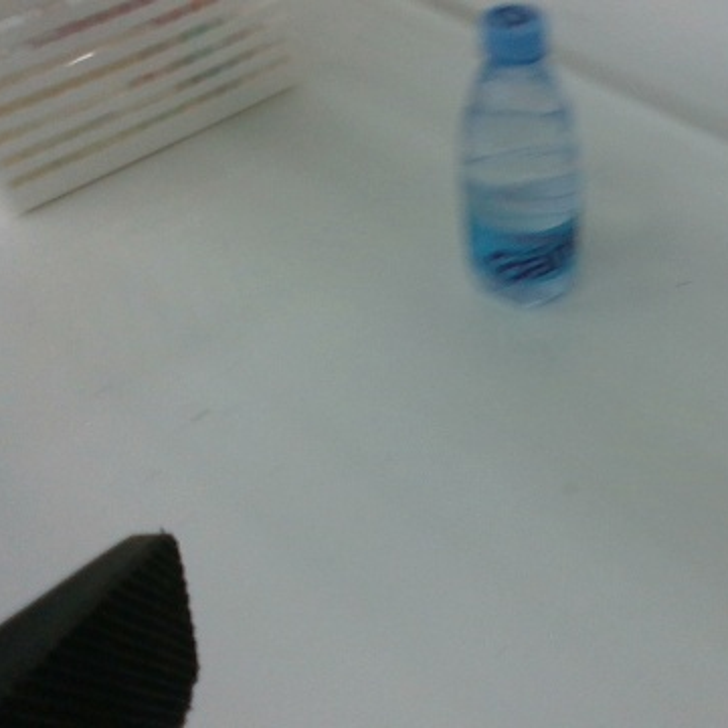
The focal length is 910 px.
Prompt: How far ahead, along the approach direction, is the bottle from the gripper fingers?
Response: Estimated 37.0 centimetres.

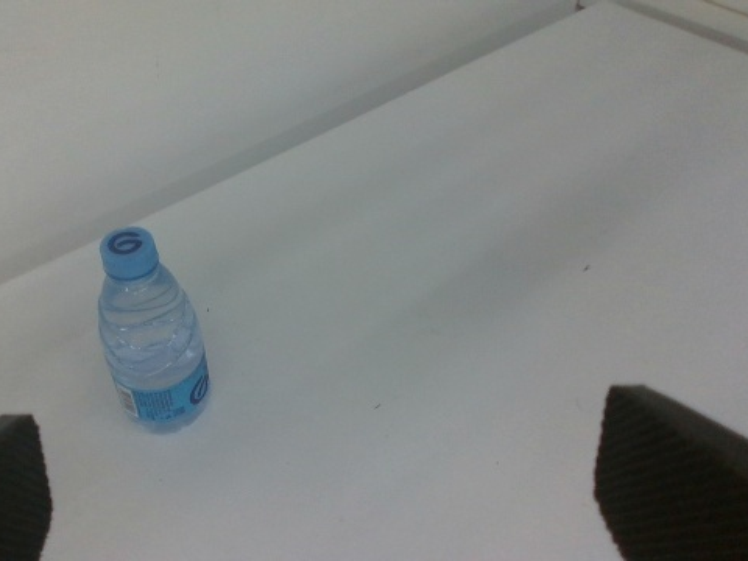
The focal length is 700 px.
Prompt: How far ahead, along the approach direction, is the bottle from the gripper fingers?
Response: Estimated 28.7 centimetres.

